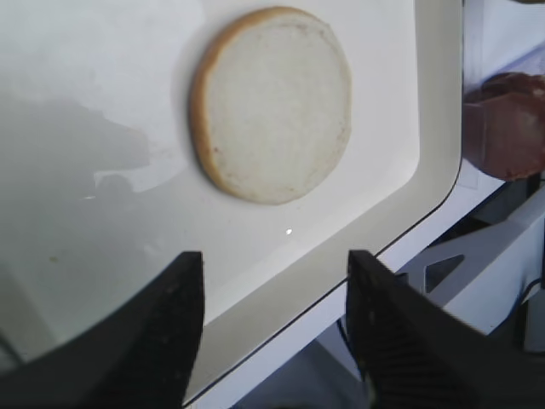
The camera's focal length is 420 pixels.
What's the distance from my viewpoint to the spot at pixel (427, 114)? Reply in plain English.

The camera is 0.264 meters from the spot at pixel (427, 114).

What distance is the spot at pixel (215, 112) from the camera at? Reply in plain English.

That's 0.163 meters.

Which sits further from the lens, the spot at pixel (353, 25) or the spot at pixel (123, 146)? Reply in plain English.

The spot at pixel (353, 25), I'd say.

